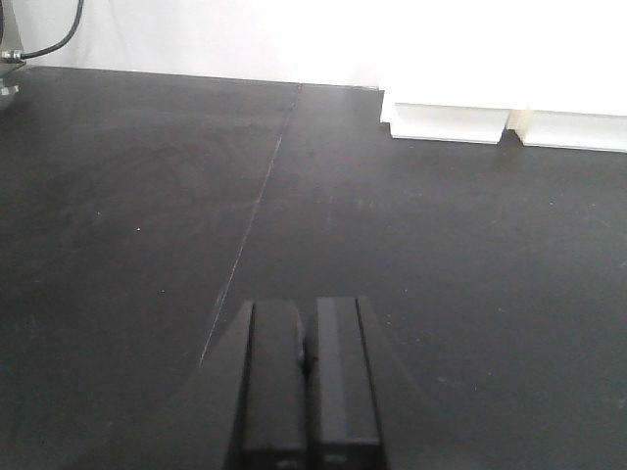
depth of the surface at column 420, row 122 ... 586 mm
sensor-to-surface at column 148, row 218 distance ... 431 mm
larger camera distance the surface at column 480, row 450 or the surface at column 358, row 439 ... the surface at column 480, row 450
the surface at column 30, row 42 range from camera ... 799 mm
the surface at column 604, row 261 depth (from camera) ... 402 mm
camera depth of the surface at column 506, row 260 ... 396 mm
